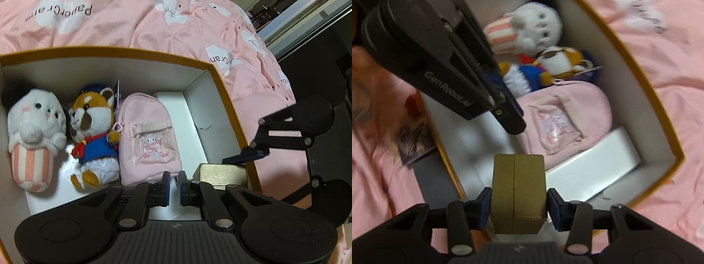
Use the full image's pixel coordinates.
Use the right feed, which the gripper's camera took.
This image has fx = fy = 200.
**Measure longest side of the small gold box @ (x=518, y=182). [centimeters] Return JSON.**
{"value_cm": 5.7}

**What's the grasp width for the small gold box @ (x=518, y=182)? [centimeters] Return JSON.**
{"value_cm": 3.5}

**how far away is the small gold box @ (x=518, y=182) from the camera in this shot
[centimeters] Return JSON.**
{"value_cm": 12.6}

